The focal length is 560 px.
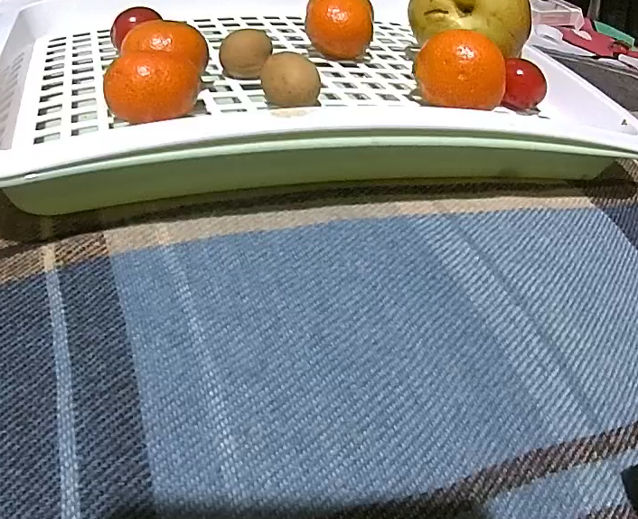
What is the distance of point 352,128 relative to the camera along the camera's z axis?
174 mm

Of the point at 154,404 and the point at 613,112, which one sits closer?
the point at 154,404

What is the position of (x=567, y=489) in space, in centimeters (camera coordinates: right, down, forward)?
(6.7, 5.4, 12.5)

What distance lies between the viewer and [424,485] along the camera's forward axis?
0.121m

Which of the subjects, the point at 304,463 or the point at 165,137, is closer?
the point at 304,463

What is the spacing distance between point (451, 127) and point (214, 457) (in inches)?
5.27

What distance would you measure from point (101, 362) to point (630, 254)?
21.2 centimetres

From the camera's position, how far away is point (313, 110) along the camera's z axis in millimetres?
176

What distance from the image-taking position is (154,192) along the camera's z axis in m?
0.180

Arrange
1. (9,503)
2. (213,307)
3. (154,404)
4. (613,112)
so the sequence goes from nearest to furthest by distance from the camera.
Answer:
1. (9,503)
2. (154,404)
3. (213,307)
4. (613,112)

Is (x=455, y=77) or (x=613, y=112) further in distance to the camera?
(x=613, y=112)

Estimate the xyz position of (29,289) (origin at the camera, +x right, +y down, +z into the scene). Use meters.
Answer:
(-0.087, 0.006, 0.152)

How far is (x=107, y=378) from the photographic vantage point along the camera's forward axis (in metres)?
0.131

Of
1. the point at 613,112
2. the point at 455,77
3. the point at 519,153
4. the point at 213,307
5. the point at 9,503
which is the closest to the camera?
the point at 9,503

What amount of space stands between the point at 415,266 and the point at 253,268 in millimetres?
53

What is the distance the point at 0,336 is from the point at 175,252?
6.0 cm

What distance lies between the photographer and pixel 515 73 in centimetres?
27.5

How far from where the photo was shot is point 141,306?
0.499 ft

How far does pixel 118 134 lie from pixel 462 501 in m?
0.137

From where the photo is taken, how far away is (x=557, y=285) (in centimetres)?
18.9

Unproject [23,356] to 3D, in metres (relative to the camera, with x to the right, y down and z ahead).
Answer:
(-0.079, 0.024, 0.132)

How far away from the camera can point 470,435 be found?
134 millimetres

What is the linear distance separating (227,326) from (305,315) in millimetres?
23
